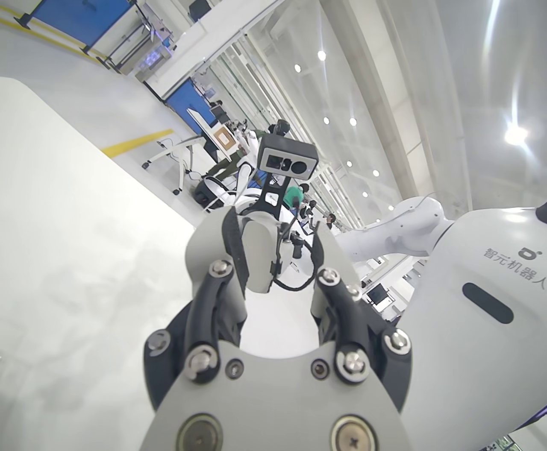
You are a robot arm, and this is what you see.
how far is point (60, 273) from point (131, 411) in real life -> 18 cm.
Taking point (60, 273) as the reference, how far behind it is point (331, 76) in depth? -> 416 cm.
How much distance lies between point (349, 205) and point (402, 93), point to point? -> 330 cm.
Point (479, 216) and point (402, 93): which of them is farther from the lens? -> Point (402, 93).
